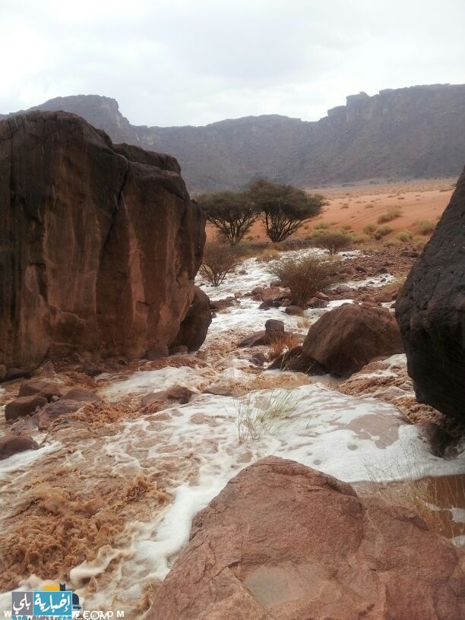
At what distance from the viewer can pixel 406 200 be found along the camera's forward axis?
1326 inches

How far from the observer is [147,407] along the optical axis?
187 inches

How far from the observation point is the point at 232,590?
174 cm

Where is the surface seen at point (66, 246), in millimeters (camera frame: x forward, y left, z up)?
(6055, 2018, 771)

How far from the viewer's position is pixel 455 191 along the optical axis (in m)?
2.81

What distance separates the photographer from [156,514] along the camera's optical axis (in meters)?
2.94

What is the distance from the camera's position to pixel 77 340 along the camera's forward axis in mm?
6336

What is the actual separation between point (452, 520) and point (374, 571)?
88 cm

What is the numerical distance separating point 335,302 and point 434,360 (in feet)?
27.4

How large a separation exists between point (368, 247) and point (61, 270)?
15722 millimetres

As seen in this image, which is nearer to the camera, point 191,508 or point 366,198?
point 191,508

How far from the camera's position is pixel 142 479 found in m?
3.29

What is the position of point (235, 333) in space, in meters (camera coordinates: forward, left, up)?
(8.96, -0.06, -0.43)

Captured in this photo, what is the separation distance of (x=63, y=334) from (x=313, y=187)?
74.7m

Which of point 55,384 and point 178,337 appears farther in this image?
point 178,337

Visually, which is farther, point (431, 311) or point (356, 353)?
point (356, 353)

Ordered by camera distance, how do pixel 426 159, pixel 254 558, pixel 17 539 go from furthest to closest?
1. pixel 426 159
2. pixel 17 539
3. pixel 254 558

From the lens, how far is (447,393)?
2895 millimetres

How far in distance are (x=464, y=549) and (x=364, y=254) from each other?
54.0ft

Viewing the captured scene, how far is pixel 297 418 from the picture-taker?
423 cm

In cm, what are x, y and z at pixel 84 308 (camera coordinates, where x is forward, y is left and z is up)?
(631, 187, 1)

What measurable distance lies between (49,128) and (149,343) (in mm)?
3011

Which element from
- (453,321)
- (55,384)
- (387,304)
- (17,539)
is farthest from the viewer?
(387,304)
